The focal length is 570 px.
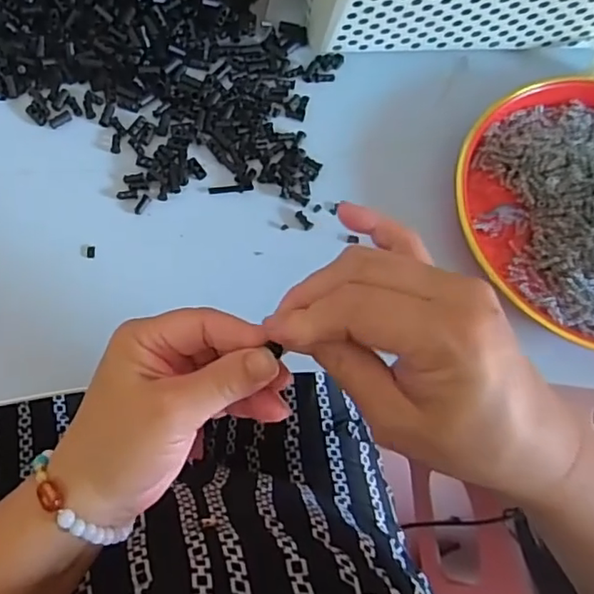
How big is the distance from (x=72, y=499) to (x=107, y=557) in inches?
3.50

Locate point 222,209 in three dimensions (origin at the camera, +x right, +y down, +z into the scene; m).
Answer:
(-0.062, -0.071, 0.445)

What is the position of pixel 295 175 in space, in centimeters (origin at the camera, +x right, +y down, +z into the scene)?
(-0.5, -10.1, 46.4)

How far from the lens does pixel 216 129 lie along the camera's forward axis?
45.5cm

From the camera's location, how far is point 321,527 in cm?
40.5

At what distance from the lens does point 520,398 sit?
255mm

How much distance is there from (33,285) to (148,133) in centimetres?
15.3

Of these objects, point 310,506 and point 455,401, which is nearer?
point 455,401

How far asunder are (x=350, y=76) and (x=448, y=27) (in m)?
0.09

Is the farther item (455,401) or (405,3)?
(405,3)

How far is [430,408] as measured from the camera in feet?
0.81

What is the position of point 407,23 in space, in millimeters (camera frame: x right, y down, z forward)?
(85, -224, 465)

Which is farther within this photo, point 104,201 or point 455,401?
point 104,201

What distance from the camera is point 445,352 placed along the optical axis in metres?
0.23

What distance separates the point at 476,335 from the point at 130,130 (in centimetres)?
32.4

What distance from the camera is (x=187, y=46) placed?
1.513 feet

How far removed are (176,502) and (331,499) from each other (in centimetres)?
16.3

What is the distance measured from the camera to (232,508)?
1.297ft

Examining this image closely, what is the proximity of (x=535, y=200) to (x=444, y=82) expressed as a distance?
128 mm

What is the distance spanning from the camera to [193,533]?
34.5 centimetres

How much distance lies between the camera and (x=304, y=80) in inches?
19.15
